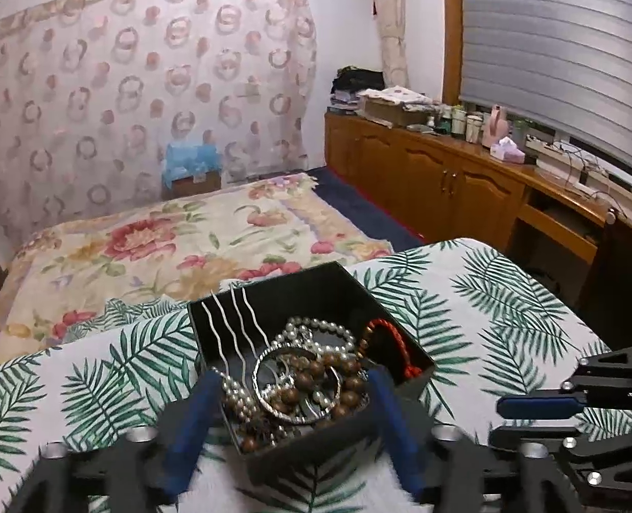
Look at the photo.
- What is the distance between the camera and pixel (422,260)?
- about 14.7 inches
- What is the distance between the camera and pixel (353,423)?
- about 6.1 inches
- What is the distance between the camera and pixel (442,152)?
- about 55.2 inches
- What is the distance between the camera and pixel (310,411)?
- about 7.5 inches
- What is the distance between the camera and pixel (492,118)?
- about 50.7 inches
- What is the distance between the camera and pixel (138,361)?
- about 9.0 inches
